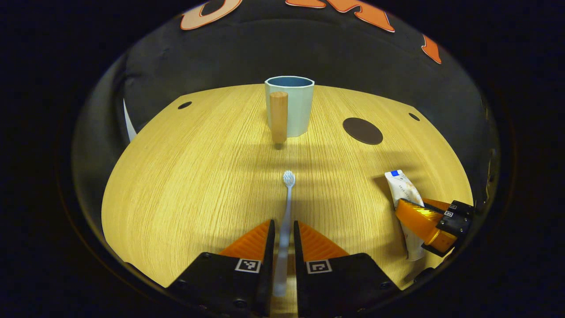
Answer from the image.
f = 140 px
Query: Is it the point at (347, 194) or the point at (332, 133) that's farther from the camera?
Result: point at (332, 133)
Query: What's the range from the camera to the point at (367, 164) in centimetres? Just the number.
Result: 20.8
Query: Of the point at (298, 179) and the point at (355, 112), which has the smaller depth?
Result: point at (298, 179)
